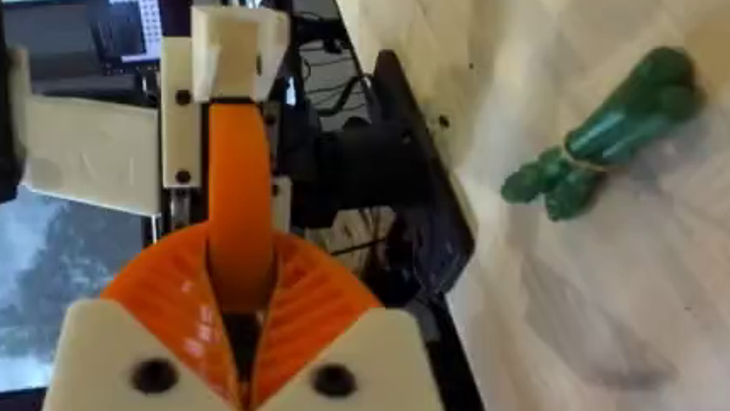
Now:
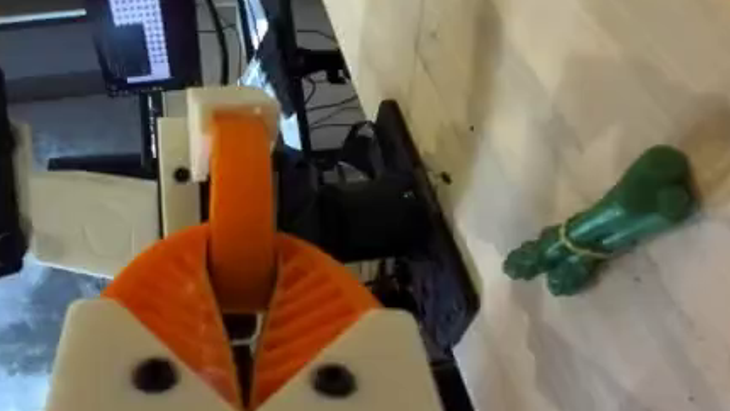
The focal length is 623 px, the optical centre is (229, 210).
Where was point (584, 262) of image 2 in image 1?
[584, 178]
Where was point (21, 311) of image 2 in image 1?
[11, 291]
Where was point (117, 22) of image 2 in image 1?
[112, 0]
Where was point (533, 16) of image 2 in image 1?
out of view
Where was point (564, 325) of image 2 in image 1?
[559, 253]
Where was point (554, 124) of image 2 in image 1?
[555, 48]
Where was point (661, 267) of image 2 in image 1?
[660, 176]
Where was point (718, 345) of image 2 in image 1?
[717, 247]
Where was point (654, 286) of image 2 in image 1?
[653, 197]
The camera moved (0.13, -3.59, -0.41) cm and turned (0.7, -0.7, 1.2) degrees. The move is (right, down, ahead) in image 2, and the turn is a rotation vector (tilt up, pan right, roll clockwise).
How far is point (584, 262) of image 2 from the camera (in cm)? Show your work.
Same point in image 1: (584, 178)
Lens distortion: small
Corrected for the turn = (584, 178) rotated by (-0.7, 0.7, -1.2) degrees = (593, 178)
Parallax in y = 178 - 262 = -84 px
Pixels from centre = 178 - 210 = -32 px
Depth = (focal length · move down - pixels from centre · move ahead) / parallax = (623 · (-3.59) - (-32) · (-0.41)) / (-84) = (-2236.57 - 13.12) / (-84) = -2249.69 / (-84) = 26.8 cm
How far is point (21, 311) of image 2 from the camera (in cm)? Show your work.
Same point in image 1: (11, 291)
Lens distortion: small
Corrected for the turn = (11, 291) rotated by (-0.7, 0.7, -1.2) degrees = (21, 303)
Parallax in y = 303 - 311 = -8 px, too small to triangulate
Depth by eye ≈ 242.2 cm
